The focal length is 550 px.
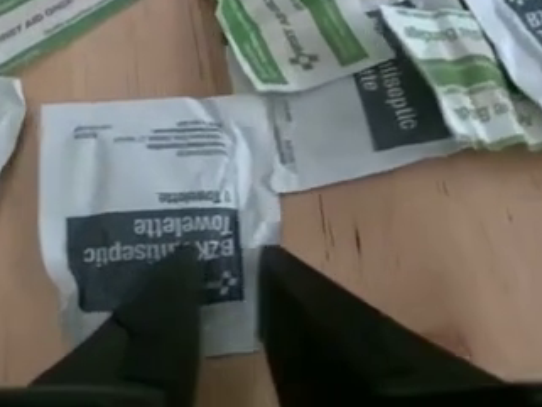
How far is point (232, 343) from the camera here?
4.11 inches

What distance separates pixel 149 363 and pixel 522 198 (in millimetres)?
91

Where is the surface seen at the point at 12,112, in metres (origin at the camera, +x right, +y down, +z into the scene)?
(-0.059, -0.021, 0.116)

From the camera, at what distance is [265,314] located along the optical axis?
0.320 ft

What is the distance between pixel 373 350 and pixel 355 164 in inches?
2.29

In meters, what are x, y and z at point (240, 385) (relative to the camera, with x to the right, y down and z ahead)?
(-0.006, 0.034, 0.104)

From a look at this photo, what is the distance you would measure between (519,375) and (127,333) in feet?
0.251

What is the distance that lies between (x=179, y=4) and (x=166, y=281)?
3.10 inches

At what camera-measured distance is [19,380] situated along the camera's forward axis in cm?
9.9

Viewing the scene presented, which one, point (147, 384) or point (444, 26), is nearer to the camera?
point (147, 384)

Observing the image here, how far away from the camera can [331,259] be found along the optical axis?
4.47 inches

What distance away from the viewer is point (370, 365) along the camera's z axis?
6.5cm

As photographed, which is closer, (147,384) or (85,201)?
(147,384)

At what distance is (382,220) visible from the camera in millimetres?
117

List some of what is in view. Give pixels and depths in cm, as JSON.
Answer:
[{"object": "white antiseptic towelette packet", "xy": [159, 208], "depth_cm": 10.9}]

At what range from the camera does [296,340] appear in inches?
3.25

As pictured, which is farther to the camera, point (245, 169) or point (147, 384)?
point (245, 169)

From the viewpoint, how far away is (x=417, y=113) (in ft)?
0.408
